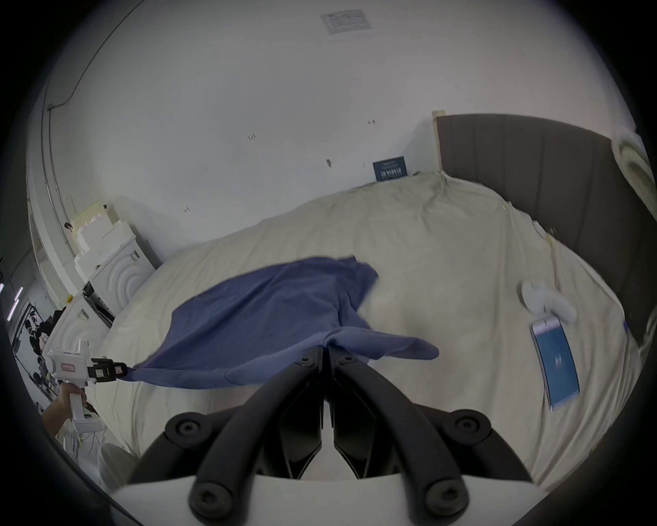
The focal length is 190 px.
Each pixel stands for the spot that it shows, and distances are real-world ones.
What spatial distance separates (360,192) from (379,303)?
671mm

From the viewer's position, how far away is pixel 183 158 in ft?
2.828

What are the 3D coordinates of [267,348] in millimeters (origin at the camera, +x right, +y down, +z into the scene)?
(-115, 159, 333)

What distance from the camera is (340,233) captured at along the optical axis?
1.986ft

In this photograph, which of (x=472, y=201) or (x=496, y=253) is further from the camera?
(x=472, y=201)

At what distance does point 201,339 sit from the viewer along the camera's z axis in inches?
15.27

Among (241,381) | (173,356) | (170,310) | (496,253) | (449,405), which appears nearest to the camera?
(449,405)

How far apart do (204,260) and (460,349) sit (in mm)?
1046

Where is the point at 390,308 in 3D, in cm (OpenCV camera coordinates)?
(11.1, 8.1, 33.6)

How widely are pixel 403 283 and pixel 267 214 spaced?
0.963m

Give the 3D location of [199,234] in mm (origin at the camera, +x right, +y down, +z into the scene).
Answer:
(-917, -209, 1176)

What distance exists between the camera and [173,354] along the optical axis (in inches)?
13.70

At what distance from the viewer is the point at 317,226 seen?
0.707m

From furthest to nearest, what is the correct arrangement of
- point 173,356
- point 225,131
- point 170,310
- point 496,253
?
point 225,131 → point 170,310 → point 173,356 → point 496,253

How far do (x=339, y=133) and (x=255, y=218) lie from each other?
2.266 feet

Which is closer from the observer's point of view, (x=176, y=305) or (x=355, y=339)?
(x=355, y=339)

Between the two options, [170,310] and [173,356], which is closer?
[173,356]

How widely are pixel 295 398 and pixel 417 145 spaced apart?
3.811 feet

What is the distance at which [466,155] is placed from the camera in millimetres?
562

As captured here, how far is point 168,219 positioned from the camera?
1.099 m

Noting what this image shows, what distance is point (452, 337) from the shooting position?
249mm

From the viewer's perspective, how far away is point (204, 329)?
15.86 inches

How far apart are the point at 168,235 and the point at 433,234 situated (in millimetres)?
1698
